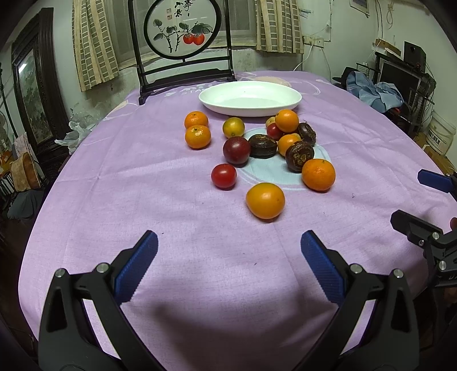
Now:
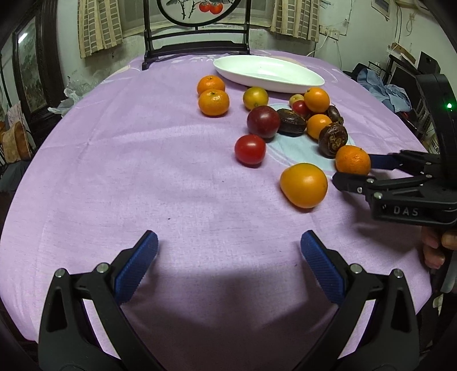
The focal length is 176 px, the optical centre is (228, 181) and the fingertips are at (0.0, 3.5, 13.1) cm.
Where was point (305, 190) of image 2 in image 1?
[262, 205]
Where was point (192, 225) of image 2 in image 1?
[179, 237]
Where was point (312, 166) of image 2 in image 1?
[270, 184]
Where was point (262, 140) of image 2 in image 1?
[232, 167]
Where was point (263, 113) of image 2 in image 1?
[234, 144]
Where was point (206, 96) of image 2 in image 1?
[190, 132]
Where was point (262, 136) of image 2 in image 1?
[235, 163]
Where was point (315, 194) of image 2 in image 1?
[271, 207]
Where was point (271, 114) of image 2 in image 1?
[240, 143]
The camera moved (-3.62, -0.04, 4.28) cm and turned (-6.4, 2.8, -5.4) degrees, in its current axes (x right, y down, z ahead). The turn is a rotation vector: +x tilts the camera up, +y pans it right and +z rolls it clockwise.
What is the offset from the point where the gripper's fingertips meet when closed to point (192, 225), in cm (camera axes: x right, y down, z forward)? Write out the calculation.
In image 1: (179, 237)
Lens distortion: too large to triangulate
Estimated depth ≈ 12.9 cm
Right of the camera ≈ -2.7 cm
Down from the camera ≈ 3.4 cm
Offset = (right, down, depth) − fingertips = (-2.7, 3.4, 12.9) − (0.0, 3.5, 13.1) = (-2.7, -0.1, -0.2) cm
Would closing now pinch that exact spot? maybe
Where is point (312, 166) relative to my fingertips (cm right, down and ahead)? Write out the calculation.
In image 1: (270, 184)
Lens distortion: too large to triangulate
Estimated depth ≈ 13.1 cm
Right of the camera ≈ 6.8 cm
Down from the camera ≈ -1.2 cm
Offset = (right, down, depth) − fingertips = (6.8, -1.2, 13.1) − (0.0, 3.5, 13.1) = (6.8, -4.7, 0.0) cm
Would closing now pinch that exact spot? no
